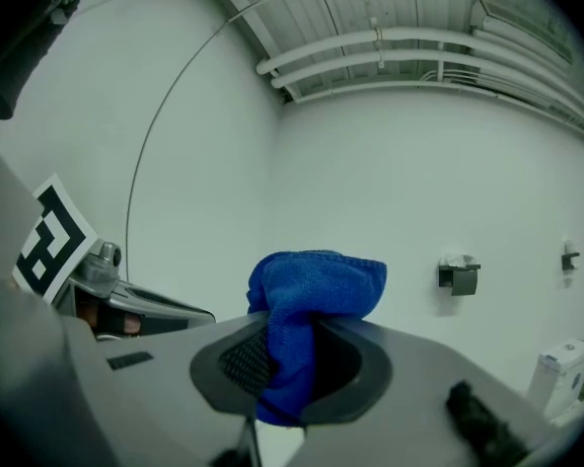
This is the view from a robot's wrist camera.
how about the bunched blue cloth @ 306,306, is it farther than 200 mm from the camera
Answer:
No
The spot at 402,257: how much farther than the spot at 346,279? Measure in millimeters. Answer in a sentence.
Answer:
The depth gap between the spot at 346,279 and the farther spot at 402,257 is 551 mm.
Guess how far the spot at 170,193 is from the lens. Measure in millimeters. Answer in a sentence.
Answer:
The estimated depth of the spot at 170,193 from the camera is 554 mm.
How far back from the lens is the spot at 346,299? Measure in millimeters. Answer in a sentence.
Answer:
From where the picture was taken, the spot at 346,299 is about 88 mm away.
Straight-line distance, the bunched blue cloth @ 306,306 to the spot at 346,279? Measure in millimeters. Answer in a sentence.
Answer:
The distance separating the bunched blue cloth @ 306,306 and the spot at 346,279 is roughly 31 mm.
the depth at the spot at 325,178? Measure in millimeters. Answer in a sentence.
Answer:
From the look of it, the spot at 325,178 is 915 mm from the camera.
distance camera the spot at 235,314
Measure in millimeters. Answer in a sentence.
Answer:
The spot at 235,314 lies at roughly 821 mm from the camera.
Depth to the spot at 233,167, please. Measure in millimeters. Answer in a sentence.
Answer:
The scene depth at the spot at 233,167 is 845 mm.
